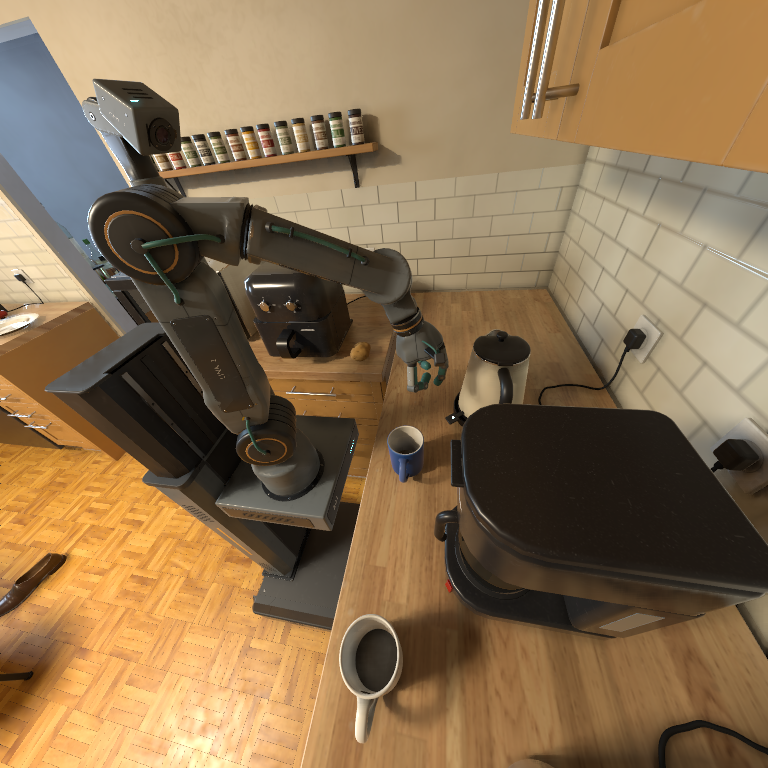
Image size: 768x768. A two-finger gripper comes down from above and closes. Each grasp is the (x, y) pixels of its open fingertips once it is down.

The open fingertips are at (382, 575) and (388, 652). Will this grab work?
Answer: No

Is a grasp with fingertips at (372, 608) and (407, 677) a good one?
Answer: Yes

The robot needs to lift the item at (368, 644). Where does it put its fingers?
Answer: [[355, 702], [369, 611]]

